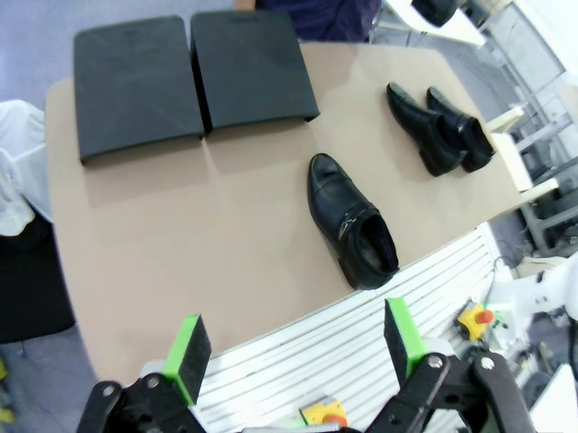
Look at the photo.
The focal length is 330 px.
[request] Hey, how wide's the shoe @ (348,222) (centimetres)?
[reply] 10.5 centimetres
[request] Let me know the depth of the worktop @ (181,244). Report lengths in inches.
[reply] 20.1 inches
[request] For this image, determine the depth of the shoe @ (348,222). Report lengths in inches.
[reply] 21.0 inches
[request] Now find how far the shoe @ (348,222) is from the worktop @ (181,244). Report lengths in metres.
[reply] 0.276 metres
